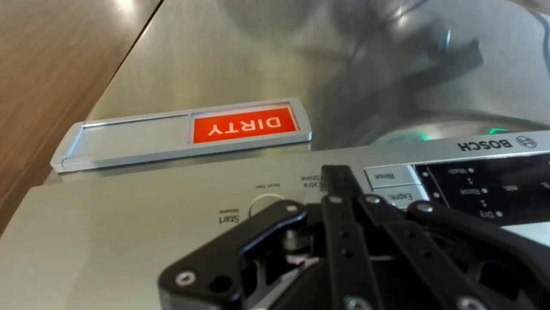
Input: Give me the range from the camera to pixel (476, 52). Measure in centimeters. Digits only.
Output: 36.7
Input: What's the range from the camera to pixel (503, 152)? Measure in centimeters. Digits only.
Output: 19.7
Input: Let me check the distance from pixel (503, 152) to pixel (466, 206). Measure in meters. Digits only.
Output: 0.056
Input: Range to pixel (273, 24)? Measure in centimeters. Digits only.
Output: 44.8
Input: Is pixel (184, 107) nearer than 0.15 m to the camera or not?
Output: no
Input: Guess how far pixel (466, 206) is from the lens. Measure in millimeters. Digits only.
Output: 170
